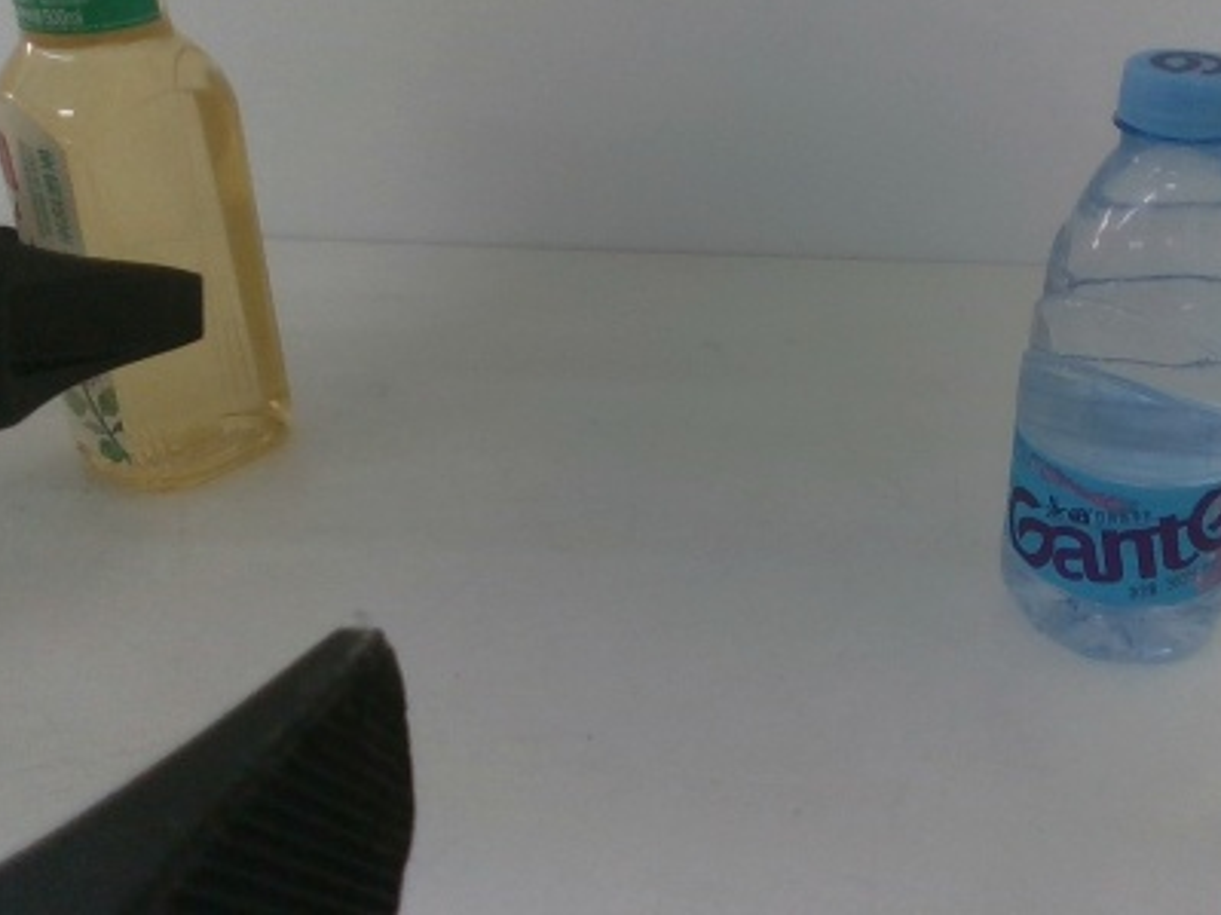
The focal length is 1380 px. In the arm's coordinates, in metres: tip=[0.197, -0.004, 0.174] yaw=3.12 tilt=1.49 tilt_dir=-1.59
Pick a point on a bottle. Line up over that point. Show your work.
Bottle: at (1142, 377)
Going straight down, the gripper lands: below the image
Error right in the image: about 0.091 m
Error up in the image: about 0.225 m
Image right, in the arm's axes = (cos(yaw), sin(yaw)) = (cos(3.12), sin(3.12)) = (-1.000, 0.022)
Image up, in the arm's axes = (-sin(yaw), cos(yaw)) = (-0.022, -1.000)
Move = error right * image right + error up * image up = 0.091 * (-1.000, 0.022) + 0.225 * (-0.022, -1.000) = (-0.096, -0.223) m
Target = tip + move = (0.197, -0.004) + (-0.096, -0.223) = (0.101, -0.227) m
Length of the move = sqrt((-0.096)^2 + (-0.223)^2) = 0.243 m
Lined up to begin with (within 0.02 m)? 0.243 >= 0.02, so no
